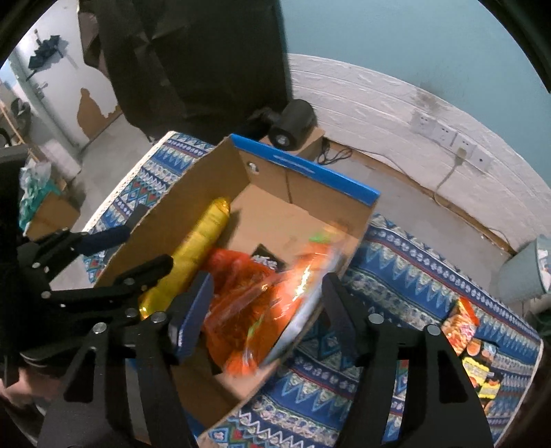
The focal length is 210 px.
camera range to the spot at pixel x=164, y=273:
0.149 m
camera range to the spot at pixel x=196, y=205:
0.309 m
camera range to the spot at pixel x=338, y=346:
0.220 m
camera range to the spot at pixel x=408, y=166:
0.707 m
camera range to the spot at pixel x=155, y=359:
0.054 m
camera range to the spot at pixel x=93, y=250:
0.142 m
